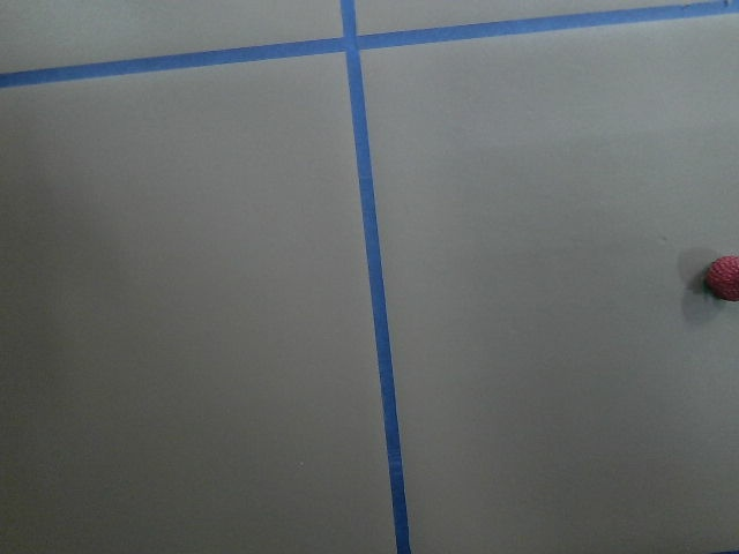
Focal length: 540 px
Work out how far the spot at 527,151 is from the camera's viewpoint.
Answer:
~14.7in.
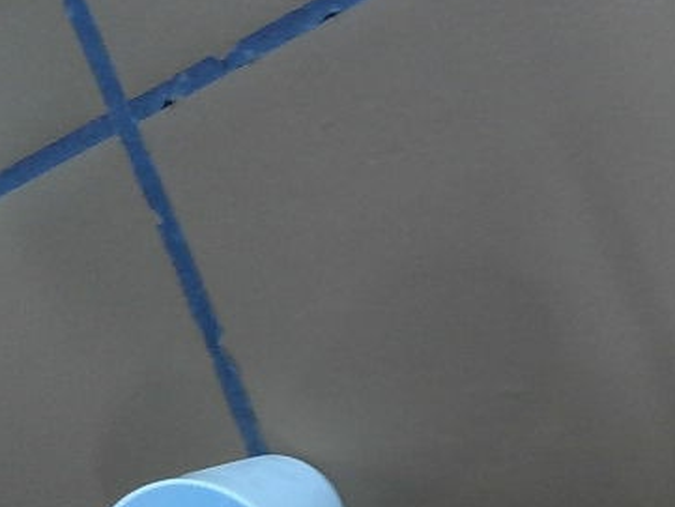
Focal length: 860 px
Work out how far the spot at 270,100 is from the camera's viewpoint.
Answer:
~13.7in.
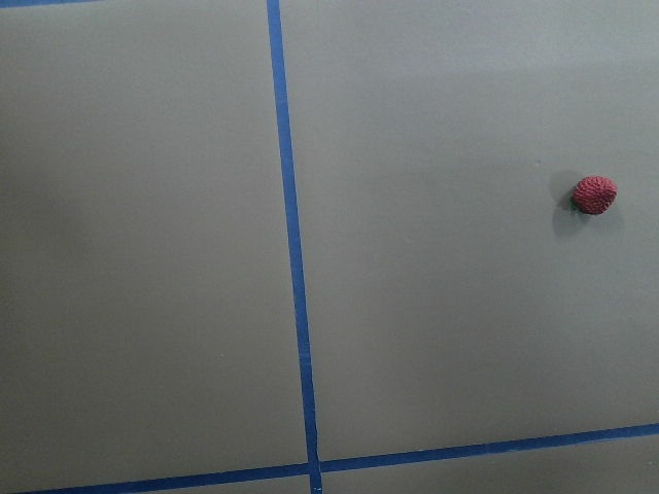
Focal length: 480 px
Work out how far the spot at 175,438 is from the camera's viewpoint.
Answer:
~15.2in.
